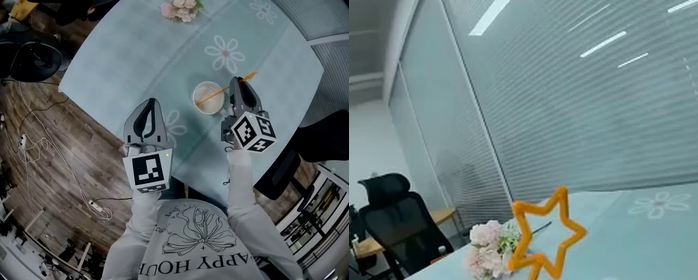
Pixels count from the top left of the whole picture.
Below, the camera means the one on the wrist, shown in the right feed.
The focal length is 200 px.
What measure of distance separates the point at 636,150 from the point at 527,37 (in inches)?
24.20

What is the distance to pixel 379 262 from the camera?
2.211m

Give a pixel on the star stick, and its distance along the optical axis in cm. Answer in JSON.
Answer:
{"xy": [547, 232], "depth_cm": 50.7}

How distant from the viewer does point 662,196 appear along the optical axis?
486mm

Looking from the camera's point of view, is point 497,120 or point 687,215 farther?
point 497,120

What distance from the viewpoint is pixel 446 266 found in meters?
0.473

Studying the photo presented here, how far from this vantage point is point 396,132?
2.951 meters

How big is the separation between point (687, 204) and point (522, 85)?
30.07 inches

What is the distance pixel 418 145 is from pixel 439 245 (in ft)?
4.556

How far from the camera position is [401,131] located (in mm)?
2622

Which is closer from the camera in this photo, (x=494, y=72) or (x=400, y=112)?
(x=494, y=72)

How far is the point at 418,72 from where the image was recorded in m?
1.727

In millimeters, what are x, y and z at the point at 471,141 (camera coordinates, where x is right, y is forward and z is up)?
(-333, 1319, -8)

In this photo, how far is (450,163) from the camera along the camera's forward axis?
64.86 inches

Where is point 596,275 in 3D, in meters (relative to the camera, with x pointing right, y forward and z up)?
(0.122, 0.274, -0.213)

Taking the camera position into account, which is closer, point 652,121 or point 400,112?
point 652,121

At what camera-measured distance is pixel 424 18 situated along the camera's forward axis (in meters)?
1.473

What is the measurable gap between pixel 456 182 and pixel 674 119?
1536 millimetres
